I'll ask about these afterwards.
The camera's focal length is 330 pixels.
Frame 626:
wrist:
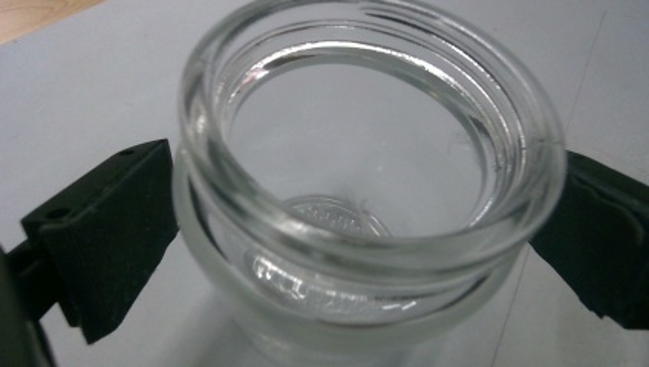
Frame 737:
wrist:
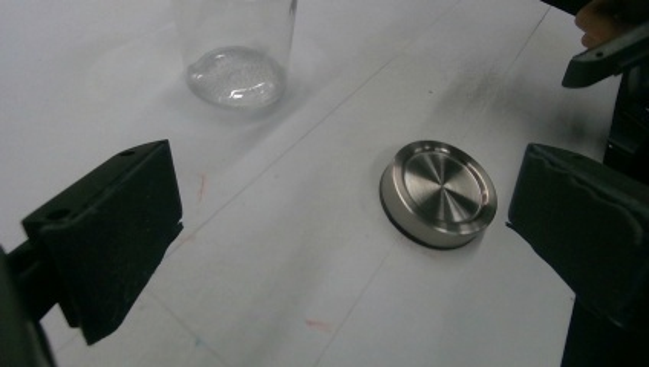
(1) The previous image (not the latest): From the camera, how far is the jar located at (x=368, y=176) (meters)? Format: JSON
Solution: {"result_m": 0.167}
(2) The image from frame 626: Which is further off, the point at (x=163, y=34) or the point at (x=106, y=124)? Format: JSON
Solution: {"result": "point at (x=163, y=34)"}
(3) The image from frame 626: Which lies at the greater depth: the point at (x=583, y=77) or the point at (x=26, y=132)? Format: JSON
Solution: {"result": "point at (x=583, y=77)"}
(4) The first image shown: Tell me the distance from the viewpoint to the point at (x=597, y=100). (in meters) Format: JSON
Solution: {"result_m": 0.226}
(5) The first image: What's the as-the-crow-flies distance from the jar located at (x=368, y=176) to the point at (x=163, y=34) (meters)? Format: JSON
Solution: {"result_m": 0.161}
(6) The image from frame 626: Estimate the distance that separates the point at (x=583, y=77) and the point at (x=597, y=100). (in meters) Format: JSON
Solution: {"result_m": 0.024}
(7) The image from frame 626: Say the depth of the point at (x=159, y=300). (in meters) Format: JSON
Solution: {"result_m": 0.127}
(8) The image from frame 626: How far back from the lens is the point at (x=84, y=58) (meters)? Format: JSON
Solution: {"result_m": 0.191}
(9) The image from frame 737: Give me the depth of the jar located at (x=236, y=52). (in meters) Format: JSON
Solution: {"result_m": 0.211}
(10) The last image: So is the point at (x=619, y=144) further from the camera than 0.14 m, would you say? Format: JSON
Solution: {"result": true}
